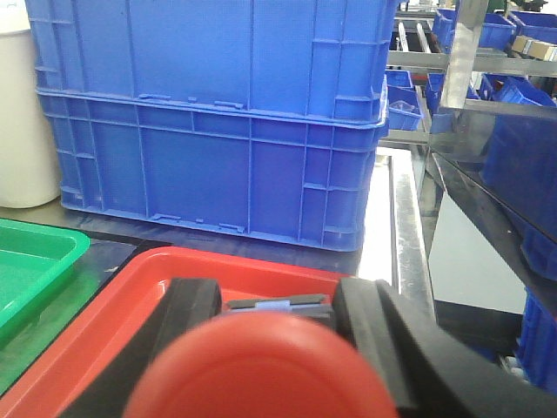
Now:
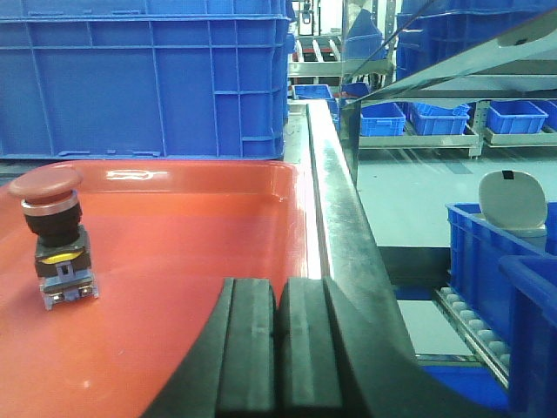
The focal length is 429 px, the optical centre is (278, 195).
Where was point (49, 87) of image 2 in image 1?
[150, 159]
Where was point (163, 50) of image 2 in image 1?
[259, 143]
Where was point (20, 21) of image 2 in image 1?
[131, 103]
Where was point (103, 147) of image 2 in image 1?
[192, 215]
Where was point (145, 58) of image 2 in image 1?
[241, 147]
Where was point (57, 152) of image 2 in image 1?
[152, 215]
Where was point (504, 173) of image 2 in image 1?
out of view
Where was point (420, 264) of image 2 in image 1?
[487, 324]
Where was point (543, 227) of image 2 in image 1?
out of view
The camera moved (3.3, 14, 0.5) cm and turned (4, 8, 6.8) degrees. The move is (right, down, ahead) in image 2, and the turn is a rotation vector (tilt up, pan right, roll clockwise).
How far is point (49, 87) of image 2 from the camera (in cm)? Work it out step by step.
Same point in image 1: (150, 159)
Lens distortion: small
With the camera's turn undone = (150, 159) rotated by (-4, -8, -6.8) degrees = (80, 208)
Parallax in y = 208 − 87 = 121 px
Pixels from centre = 208 − 195 = 13 px
Depth = (focal length × move down − pixels from centre × move ahead) / parallax = (429 × 14 − 13 × 0.5) / 121 = (6006 − 6.5) / 121 = 5999.5 / 121 = 49.6 cm
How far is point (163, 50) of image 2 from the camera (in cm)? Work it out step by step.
Same point in image 1: (259, 143)
Lens distortion: small
With the camera's turn undone = (259, 143) rotated by (-4, -8, -6.8) degrees = (194, 179)
Parallax in y = 179 − 50 = 129 px
Pixels from centre = 179 − 195 = -16 px
Depth = (focal length × move down − pixels from centre × move ahead) / parallax = (429 × 14 − (-16) × 0.5) / 129 = (6006 − (-8)) / 129 = 6014 / 129 = 46.6 cm
